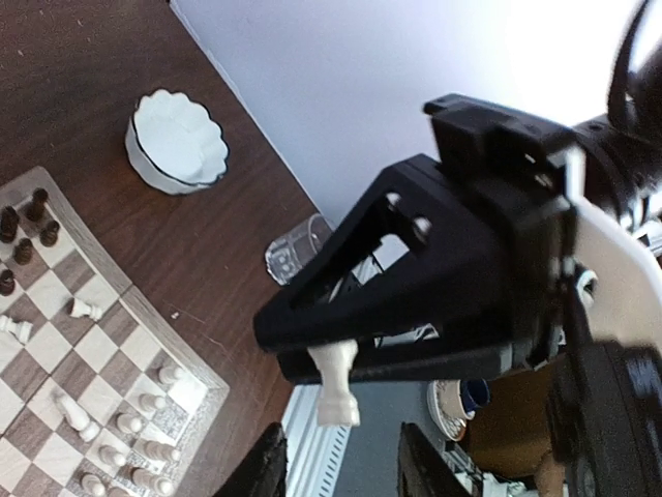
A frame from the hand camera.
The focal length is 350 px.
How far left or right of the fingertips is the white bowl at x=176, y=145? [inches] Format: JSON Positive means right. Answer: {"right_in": -8.4}
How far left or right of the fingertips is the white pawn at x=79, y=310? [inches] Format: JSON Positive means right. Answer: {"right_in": -8.1}
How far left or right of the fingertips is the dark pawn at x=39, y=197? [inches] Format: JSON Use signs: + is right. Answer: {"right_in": -9.1}
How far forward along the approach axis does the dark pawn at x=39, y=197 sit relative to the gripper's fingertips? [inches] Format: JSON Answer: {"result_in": 5.2}
